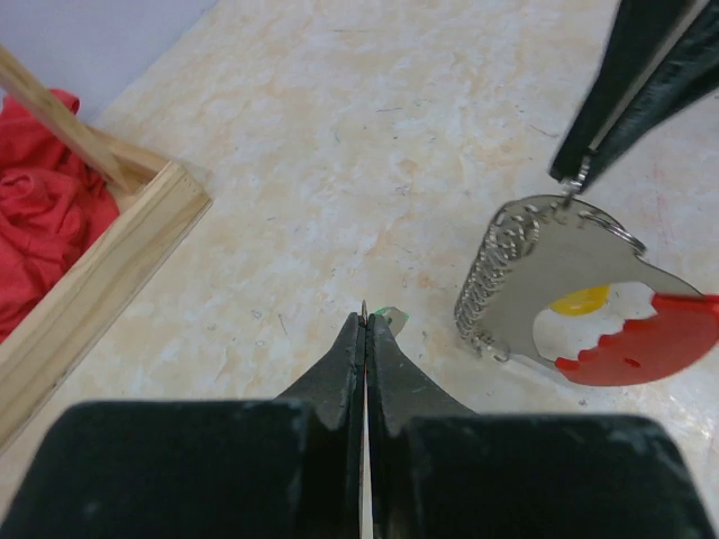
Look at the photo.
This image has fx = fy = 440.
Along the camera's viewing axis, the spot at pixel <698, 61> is 101 mm out.
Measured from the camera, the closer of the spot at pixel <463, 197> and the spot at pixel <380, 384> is the spot at pixel <380, 384>.
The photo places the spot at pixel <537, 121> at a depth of 362 mm.
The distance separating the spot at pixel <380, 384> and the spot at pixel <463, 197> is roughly 277 mm.
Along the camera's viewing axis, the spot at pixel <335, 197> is 377 mm out.
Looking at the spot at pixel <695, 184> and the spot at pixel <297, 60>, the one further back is the spot at pixel <297, 60>.
